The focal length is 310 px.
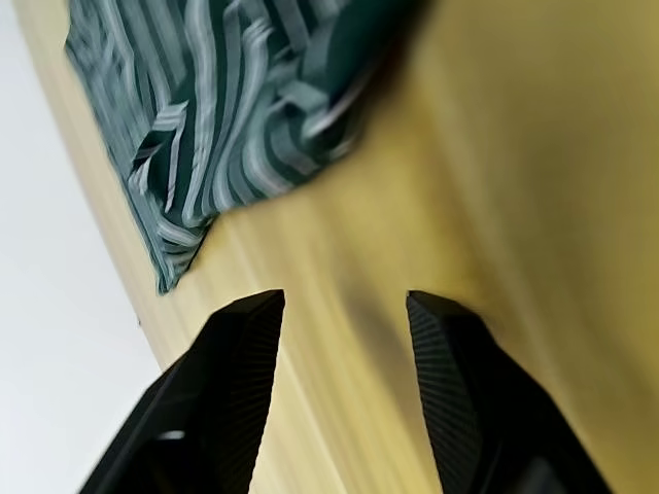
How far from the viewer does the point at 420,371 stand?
8.9 cm

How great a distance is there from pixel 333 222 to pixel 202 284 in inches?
7.27

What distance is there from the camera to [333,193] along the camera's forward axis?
117mm

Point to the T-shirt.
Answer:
[227, 113]

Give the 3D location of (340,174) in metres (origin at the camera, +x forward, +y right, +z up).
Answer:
(0.111, 0.002, 0.033)

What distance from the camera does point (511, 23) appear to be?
0.067 meters

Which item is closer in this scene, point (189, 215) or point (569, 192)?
point (569, 192)

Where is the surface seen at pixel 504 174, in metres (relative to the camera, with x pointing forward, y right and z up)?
(0.076, 0.041, 0.023)

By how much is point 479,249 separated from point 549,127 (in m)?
0.032

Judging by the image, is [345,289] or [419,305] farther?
[345,289]

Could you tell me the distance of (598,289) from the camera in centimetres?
7.0

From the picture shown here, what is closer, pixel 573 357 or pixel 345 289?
pixel 573 357

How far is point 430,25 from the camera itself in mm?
77

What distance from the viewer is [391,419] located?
0.433ft

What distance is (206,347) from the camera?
64 mm

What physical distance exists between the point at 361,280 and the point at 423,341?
42mm

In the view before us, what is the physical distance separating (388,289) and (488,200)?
0.150ft

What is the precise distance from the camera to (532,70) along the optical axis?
2.66 inches
